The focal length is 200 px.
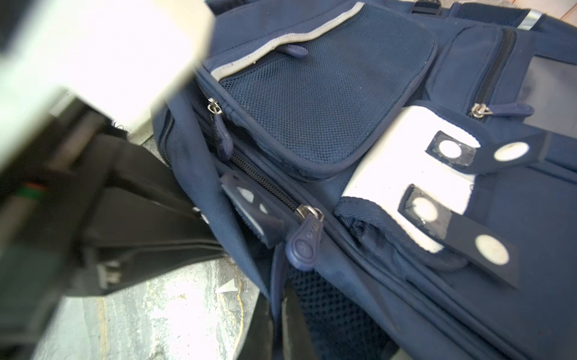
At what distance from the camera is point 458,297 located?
0.316 feet

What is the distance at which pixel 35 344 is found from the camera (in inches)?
2.49

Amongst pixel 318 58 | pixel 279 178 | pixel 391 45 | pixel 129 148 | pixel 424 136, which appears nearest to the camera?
pixel 129 148

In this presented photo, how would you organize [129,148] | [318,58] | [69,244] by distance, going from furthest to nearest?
[318,58], [129,148], [69,244]

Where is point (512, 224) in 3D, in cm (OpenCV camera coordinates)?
(13.9, 2.7, 11.9)

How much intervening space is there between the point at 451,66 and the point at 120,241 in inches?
10.52

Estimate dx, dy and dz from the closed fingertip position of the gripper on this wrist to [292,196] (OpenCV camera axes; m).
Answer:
(0.011, -0.039, 0.023)

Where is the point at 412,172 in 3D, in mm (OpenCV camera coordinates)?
(90, -2, 131)

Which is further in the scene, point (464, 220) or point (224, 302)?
point (224, 302)

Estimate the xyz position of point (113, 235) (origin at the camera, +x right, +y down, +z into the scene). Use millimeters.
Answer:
(-58, 20, 74)

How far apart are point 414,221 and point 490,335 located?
0.171 ft

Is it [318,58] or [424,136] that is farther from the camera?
[318,58]

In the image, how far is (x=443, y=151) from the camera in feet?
0.457

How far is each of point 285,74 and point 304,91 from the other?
20 millimetres

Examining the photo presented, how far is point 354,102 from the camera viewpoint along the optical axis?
5.83 inches

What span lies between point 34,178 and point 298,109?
12.7 cm

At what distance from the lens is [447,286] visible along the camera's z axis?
9.8 cm

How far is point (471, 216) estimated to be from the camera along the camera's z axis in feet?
0.396

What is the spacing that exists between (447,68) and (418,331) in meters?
0.201

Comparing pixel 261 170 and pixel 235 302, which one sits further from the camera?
pixel 235 302

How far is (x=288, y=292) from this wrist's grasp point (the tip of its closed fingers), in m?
0.015

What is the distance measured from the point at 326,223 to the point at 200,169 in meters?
0.073

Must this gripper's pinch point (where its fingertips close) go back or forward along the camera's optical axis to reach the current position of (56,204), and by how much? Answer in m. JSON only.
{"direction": "back", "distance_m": 0.026}

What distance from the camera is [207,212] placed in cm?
9.2

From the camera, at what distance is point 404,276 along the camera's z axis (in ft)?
0.334

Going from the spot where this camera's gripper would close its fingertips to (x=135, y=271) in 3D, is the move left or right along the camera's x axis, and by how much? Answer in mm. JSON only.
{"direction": "left", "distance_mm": 74}

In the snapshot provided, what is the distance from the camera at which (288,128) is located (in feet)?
0.421
